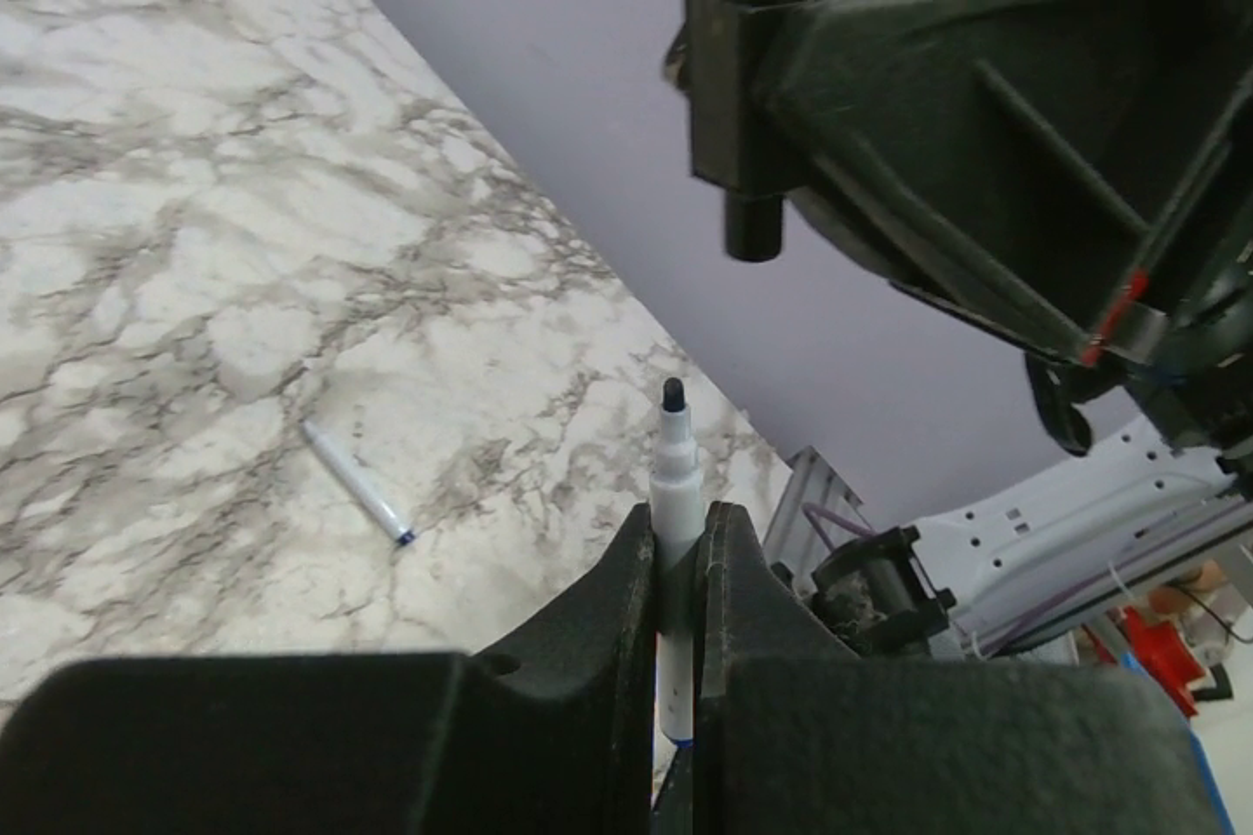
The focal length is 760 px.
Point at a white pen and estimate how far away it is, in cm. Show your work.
Position in the image: (319, 442)
Endpoints: (303, 421), (407, 543)
Size in the image = √((407 − 303)² + (543 − 421)²) = 160 px
Physical size ≈ 8.3 cm
Depth = focal length × physical size / size in the image = 760 × 8.3 / 160 = 39.4 cm
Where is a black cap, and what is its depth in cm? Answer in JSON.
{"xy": [672, 395], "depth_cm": 11.4}
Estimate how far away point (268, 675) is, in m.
0.03
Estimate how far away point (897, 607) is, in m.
0.48
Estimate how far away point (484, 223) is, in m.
0.63
